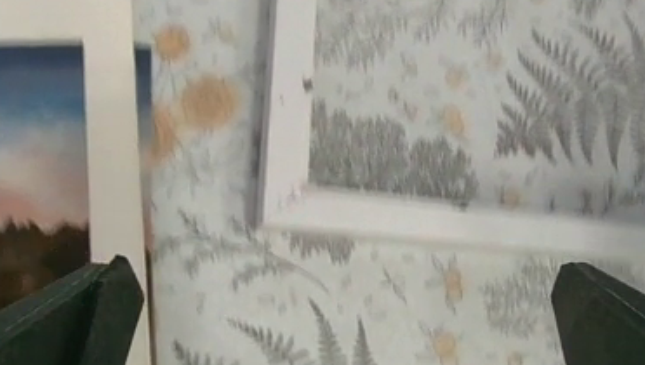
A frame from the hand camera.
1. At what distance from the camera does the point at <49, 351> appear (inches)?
About 4.3 in
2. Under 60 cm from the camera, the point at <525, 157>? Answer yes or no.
Yes
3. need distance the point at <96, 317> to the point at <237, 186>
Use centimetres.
About 27.1 cm
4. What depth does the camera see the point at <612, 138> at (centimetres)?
About 46.3 cm
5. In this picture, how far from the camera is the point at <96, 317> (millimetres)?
About 130 mm
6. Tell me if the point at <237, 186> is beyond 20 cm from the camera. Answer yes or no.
Yes
